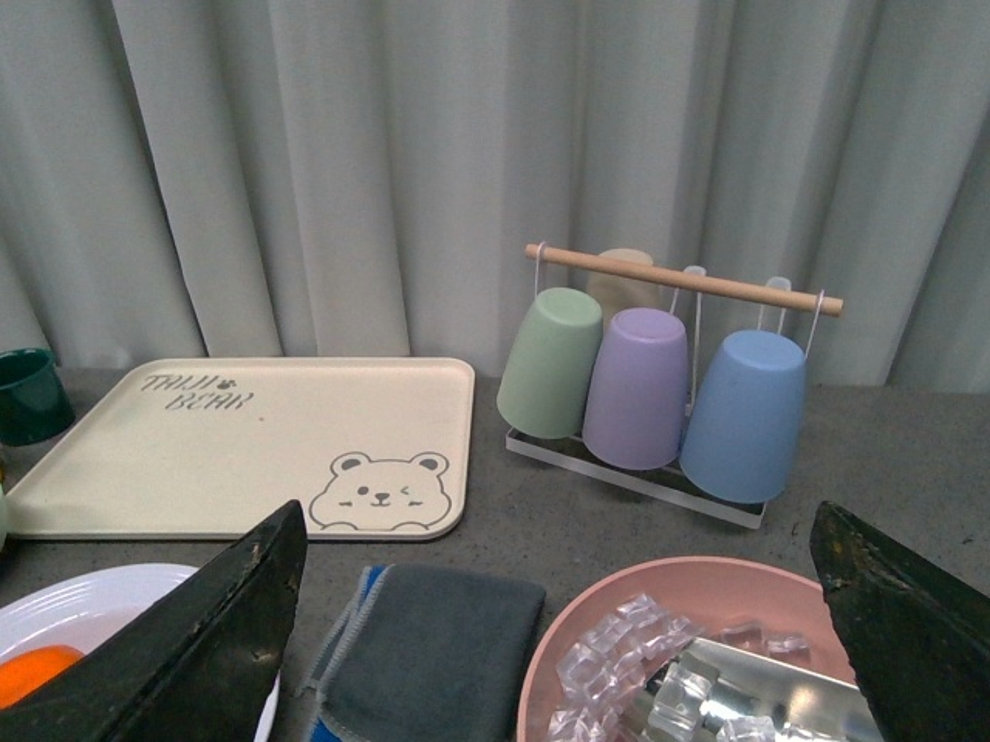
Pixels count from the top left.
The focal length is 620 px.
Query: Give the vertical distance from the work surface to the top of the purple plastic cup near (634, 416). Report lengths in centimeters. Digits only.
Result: 16.5
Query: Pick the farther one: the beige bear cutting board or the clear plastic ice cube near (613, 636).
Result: beige bear cutting board
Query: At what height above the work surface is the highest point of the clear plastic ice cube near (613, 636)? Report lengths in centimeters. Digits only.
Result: 8.1
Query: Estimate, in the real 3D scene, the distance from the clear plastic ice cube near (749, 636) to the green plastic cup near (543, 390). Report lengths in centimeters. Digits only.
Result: 22.4
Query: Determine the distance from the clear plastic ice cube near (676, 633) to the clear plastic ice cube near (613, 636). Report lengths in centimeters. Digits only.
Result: 3.5
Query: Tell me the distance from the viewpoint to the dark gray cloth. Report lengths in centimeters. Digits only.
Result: 37.8
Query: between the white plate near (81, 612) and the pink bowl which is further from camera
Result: white plate
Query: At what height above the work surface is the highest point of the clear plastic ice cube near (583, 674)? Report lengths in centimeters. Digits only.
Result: 7.7
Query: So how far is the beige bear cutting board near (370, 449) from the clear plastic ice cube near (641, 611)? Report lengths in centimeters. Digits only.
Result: 32.5
